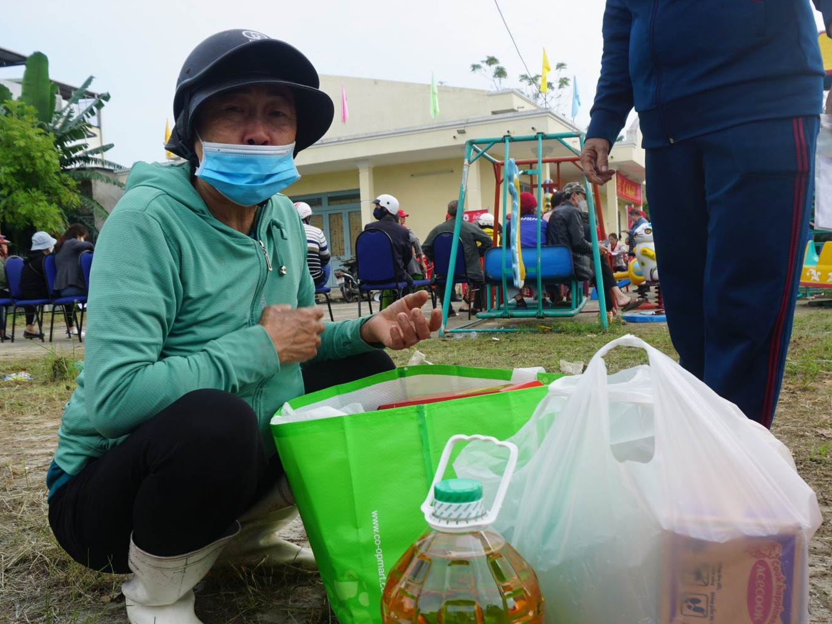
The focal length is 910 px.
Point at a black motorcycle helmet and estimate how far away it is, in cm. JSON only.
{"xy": [247, 70], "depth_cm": 150.5}
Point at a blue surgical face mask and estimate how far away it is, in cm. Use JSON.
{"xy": [248, 170], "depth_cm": 149.4}
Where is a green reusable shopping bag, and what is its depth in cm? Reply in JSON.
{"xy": [380, 474], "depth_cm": 126.2}
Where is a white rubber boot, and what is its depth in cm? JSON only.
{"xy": [171, 607], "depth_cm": 146.3}
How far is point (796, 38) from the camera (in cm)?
159.6
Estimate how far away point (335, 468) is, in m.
1.265
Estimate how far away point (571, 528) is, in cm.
108.8
